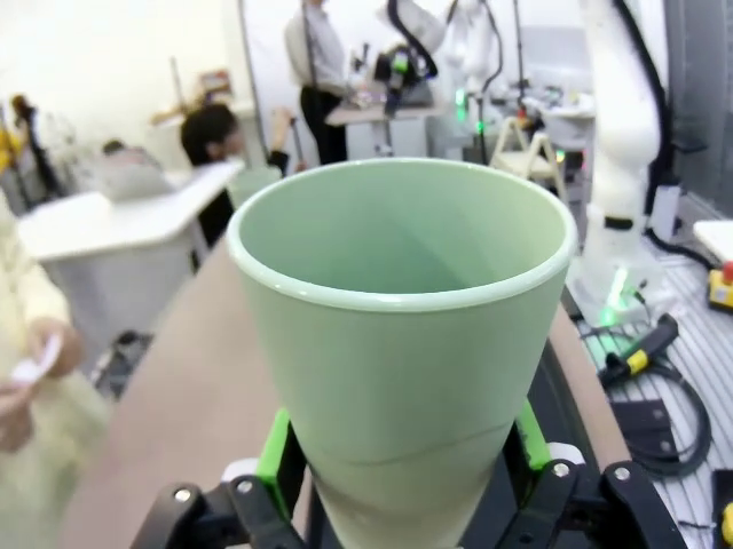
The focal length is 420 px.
Operator: The spot at pixel [502, 137] and the spot at pixel [438, 235]: which one is nearer to the camera?
Robot: the spot at pixel [438, 235]
Operator: Is the spot at pixel [79, 212] or the spot at pixel [450, 189] the nearer one?
Robot: the spot at pixel [450, 189]
Operator: Camera-to-spot at pixel [241, 514] range? Roughly is fine.
Robot: 83 millimeters
Operator: Tell me if the spot at pixel [265, 20] is nearer to the camera than 1000 millimeters. (Y/N)
Robot: N
Operator: i need the depth for the spot at pixel [34, 331]
Roughly is fine.
Robot: 407 millimeters
Operator: how far away is the spot at pixel [79, 212] from the spot at pixel [241, 514]
Roughly is fine.
Robot: 1599 millimeters
